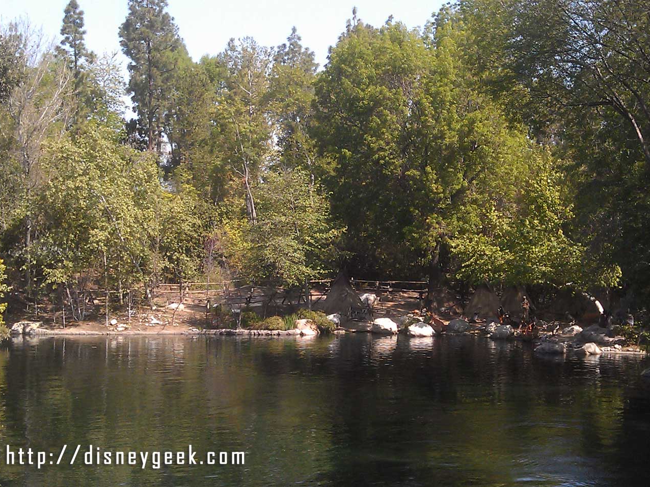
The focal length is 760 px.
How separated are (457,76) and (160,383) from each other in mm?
29805

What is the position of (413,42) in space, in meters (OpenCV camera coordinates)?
(5.86, -13.35, 50.22)

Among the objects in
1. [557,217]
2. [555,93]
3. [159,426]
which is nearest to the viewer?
[159,426]

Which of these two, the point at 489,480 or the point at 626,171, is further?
the point at 626,171

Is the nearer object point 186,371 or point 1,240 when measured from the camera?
point 186,371

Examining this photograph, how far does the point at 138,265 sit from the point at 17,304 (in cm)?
903

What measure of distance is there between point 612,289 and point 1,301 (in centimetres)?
3707

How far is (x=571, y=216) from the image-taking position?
3855cm

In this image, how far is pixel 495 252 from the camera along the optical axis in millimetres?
42188

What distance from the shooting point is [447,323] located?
147ft

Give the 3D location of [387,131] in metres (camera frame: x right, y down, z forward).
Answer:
(4.01, -7.17, 48.26)

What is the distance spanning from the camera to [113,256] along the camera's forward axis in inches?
1788

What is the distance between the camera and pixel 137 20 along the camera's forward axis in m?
70.2

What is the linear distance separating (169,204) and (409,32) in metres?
20.2

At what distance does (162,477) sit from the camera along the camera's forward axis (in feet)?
50.3

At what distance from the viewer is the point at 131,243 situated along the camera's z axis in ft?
147

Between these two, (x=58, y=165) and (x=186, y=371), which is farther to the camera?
(x=58, y=165)

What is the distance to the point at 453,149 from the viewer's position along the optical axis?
46541 millimetres

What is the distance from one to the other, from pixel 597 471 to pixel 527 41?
15.7 meters

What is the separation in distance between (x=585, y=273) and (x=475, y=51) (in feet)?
35.9

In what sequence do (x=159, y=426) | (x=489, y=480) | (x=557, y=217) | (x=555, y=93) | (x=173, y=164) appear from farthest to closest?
(x=173, y=164) → (x=557, y=217) → (x=555, y=93) → (x=159, y=426) → (x=489, y=480)

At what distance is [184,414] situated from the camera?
2102cm

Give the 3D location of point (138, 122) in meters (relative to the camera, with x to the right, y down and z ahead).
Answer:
(-17.31, -11.25, 70.88)
